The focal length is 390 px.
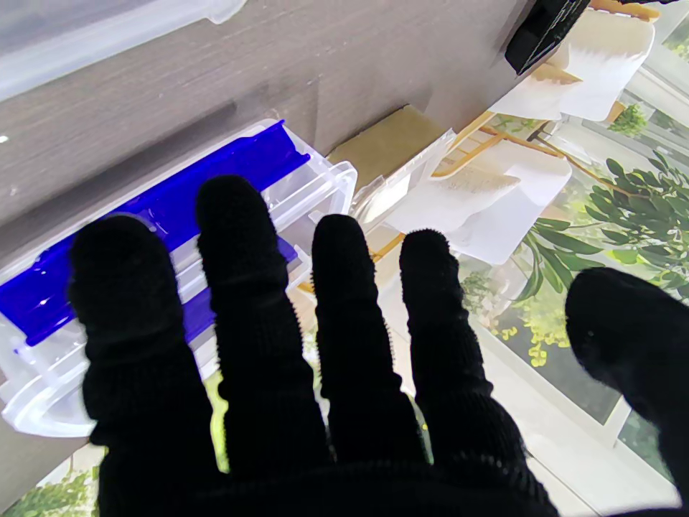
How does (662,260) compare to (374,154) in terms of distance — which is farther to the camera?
(662,260)

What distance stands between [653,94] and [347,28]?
1026 mm

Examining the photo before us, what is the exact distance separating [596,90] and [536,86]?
15.1 cm

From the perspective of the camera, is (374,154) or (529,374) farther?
(529,374)

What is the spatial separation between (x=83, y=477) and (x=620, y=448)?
24.56 inches

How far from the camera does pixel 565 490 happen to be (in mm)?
431

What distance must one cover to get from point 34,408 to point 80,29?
0.141 meters

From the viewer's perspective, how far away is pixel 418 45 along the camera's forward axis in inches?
13.35

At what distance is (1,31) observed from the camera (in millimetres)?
114

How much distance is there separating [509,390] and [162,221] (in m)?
0.446

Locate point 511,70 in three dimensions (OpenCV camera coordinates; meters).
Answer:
(0.294, -0.332, 0.676)

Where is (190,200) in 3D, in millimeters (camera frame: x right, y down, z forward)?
(-76, -29, 197)

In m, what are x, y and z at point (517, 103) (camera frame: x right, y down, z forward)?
(0.360, -0.324, 0.801)

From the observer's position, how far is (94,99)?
0.509 feet

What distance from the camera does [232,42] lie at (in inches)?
7.29

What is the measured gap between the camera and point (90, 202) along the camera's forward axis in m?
0.192

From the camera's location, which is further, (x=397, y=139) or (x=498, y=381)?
(x=498, y=381)

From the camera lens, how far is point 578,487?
433 mm

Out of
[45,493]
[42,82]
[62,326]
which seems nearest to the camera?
[42,82]

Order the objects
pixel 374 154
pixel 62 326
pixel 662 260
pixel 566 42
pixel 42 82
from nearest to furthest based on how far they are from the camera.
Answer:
1. pixel 42 82
2. pixel 62 326
3. pixel 374 154
4. pixel 662 260
5. pixel 566 42

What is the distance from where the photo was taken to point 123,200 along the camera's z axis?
200mm

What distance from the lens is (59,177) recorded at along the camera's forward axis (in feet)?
0.552

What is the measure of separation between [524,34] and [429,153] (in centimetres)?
29.2
